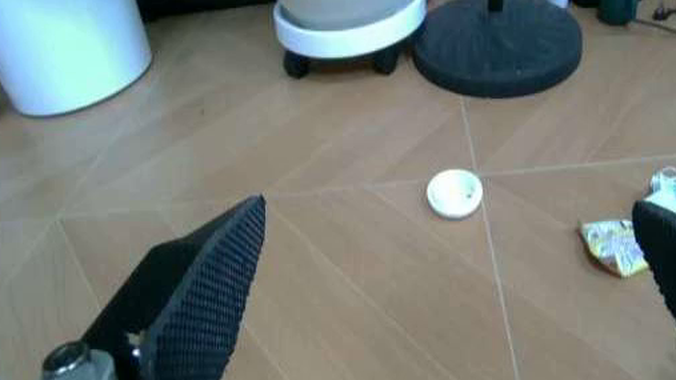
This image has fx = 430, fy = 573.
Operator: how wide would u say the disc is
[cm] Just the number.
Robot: 10
